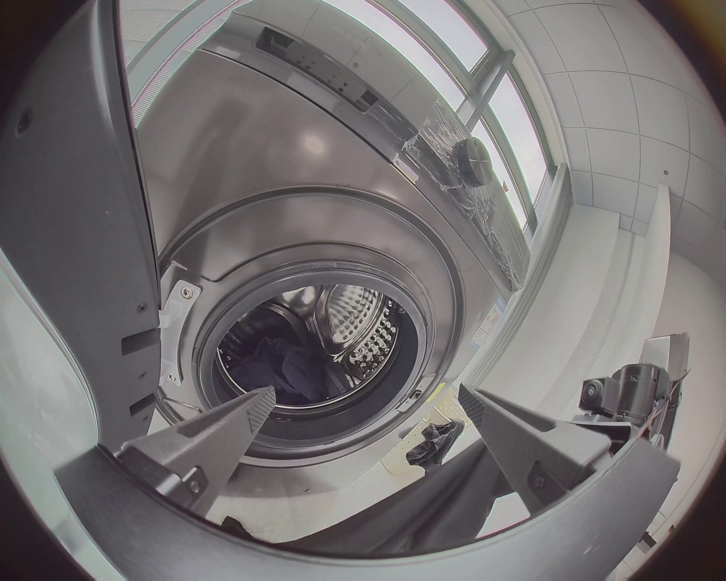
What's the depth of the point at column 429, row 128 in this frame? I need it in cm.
roughly 15.1 cm
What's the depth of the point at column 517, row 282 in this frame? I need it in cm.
roughly 31.5 cm
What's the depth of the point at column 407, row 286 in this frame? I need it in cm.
roughly 22.8 cm
